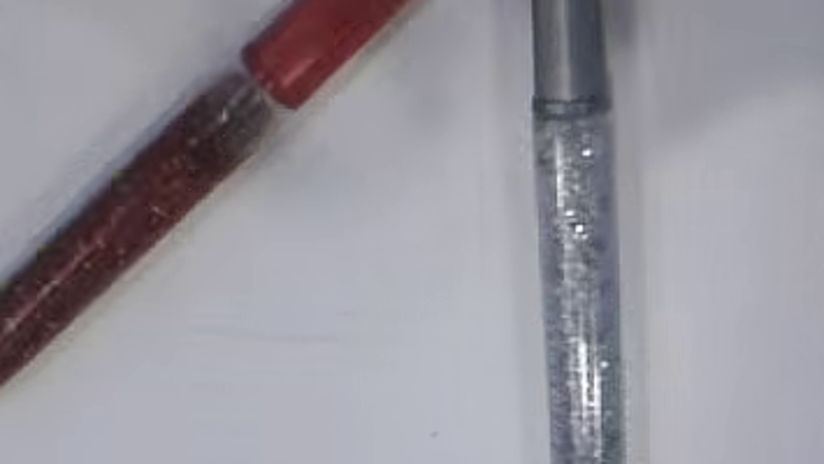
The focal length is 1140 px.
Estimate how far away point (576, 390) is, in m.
0.218
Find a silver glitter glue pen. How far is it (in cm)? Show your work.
Location: (572, 93)
Endpoints: (542, 258), (616, 254)
Size in pixels = sqrt((616 - 542)^2 + (258 - 254)^2) = 74 px
Physical size ≈ 1.4 cm
Distance from the camera = focal length * physical size / size in pixels = 1140 * 1.4 / 74 = 21.6 cm
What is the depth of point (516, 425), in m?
0.233
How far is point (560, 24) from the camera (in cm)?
19.6
